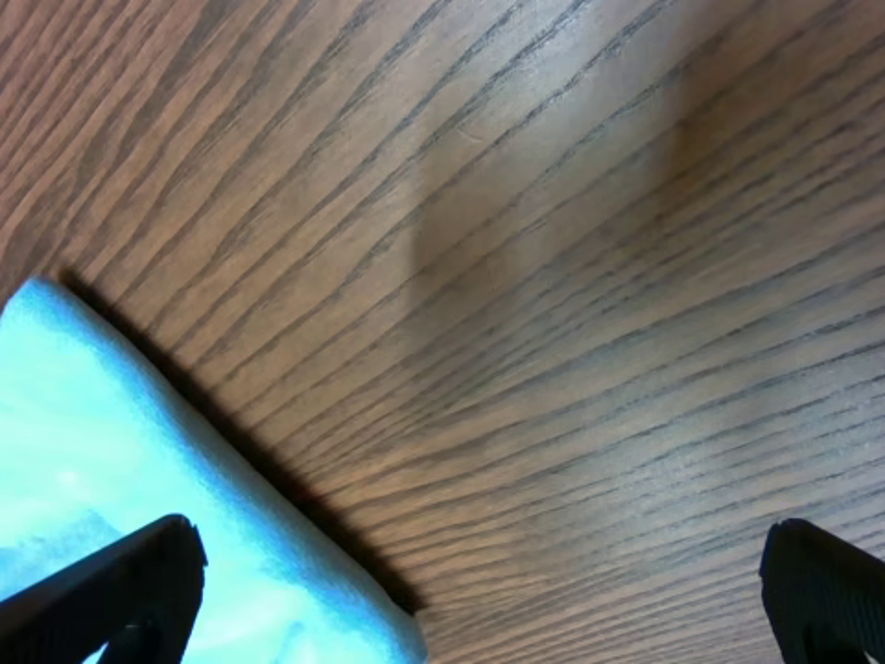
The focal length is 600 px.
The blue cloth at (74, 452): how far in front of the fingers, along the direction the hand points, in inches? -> Approximately 3.8 in.
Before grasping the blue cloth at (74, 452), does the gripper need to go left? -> Yes
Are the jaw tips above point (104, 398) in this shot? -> No.
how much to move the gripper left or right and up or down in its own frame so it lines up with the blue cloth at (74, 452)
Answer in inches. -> Left: 5.6 in; down: 2.1 in.
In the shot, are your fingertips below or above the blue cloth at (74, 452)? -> Below.
